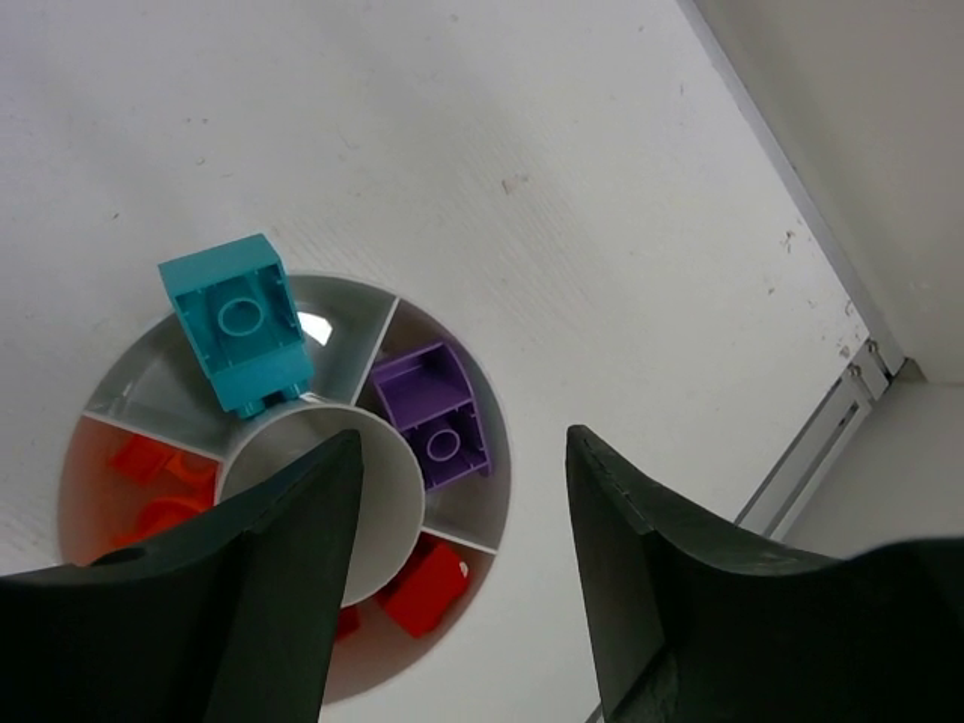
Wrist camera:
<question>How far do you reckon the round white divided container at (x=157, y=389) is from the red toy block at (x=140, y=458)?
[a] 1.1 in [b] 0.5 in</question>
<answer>[a]</answer>
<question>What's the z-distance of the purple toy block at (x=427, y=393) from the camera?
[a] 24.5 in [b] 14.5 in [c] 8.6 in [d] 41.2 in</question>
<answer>[c]</answer>
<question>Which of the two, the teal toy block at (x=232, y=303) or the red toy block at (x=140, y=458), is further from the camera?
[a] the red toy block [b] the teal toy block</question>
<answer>[a]</answer>
